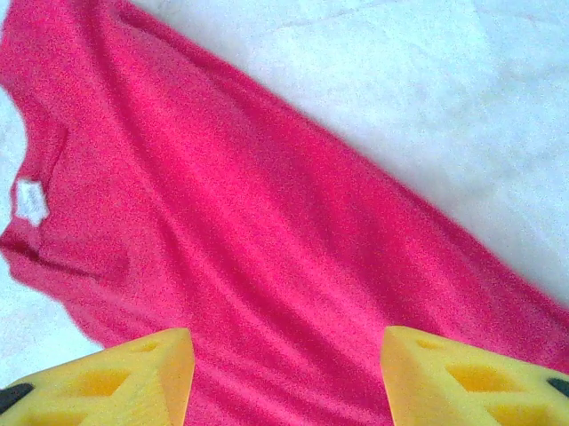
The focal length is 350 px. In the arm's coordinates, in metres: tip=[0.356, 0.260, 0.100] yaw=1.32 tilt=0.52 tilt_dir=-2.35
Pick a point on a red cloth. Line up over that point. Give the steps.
Red cloth: pixel (212, 213)
Going straight down, the gripper lands at: (346, 276)
Error right in the image ≈ -0.059 m
Error up in the image ≈ 0.022 m
Image right, in the arm's axes = (cos(yaw), sin(yaw)) = (cos(1.32), sin(1.32)) = (0.248, 0.969)
Image up, in the arm's axes = (-sin(yaw), cos(yaw)) = (-0.969, 0.248)
Move = error right × image right + error up × image up = -0.059 × (0.248, 0.969) + 0.022 × (-0.969, 0.248) = (-0.036, -0.052) m
New position = tip + move = (0.356, 0.260) + (-0.036, -0.052) = (0.320, 0.208) m
Length of the move = √((-0.036)² + (-0.052)²) = 0.063 m
Already lined up (within 0.02 m)? 0.063 ≥ 0.02, so no
